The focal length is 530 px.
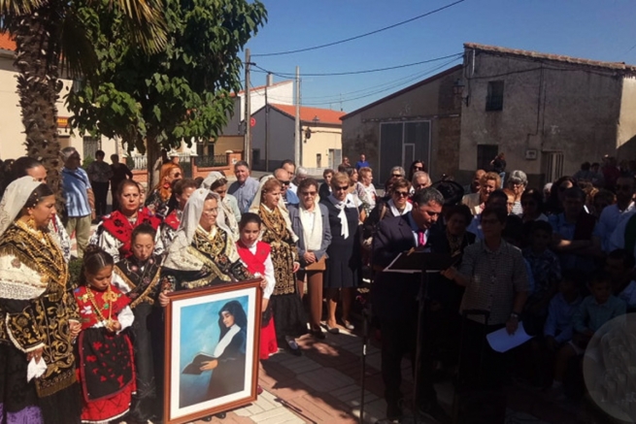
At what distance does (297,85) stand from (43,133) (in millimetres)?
33350

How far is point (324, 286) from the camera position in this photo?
20.0ft

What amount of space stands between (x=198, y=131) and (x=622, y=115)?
1585 centimetres

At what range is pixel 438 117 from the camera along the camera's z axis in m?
25.1

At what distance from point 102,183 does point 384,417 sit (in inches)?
419

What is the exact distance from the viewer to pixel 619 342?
12.7 ft

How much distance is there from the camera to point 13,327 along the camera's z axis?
3.30m

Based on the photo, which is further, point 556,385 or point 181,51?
point 181,51

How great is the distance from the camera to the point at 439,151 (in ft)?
83.4

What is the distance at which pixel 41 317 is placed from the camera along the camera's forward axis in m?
3.42

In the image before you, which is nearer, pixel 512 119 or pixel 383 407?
pixel 383 407

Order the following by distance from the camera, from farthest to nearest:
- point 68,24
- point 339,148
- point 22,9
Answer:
point 339,148 > point 68,24 > point 22,9

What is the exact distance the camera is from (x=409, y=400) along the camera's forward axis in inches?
177

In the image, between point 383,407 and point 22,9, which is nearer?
point 383,407

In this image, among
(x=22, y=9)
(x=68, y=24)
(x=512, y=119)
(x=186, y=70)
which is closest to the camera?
(x=22, y=9)

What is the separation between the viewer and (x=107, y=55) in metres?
7.62

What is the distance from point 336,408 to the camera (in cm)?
445

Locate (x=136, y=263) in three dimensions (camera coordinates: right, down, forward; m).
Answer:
(-1.40, 0.40, 4.10)

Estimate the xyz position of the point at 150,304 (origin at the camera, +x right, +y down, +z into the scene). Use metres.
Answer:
(-1.29, 0.71, 4.09)

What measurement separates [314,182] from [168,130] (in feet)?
12.5

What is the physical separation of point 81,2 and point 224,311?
499 cm

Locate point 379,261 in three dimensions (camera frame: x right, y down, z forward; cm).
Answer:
(48, 39, 420)

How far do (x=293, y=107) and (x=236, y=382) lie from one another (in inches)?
1881
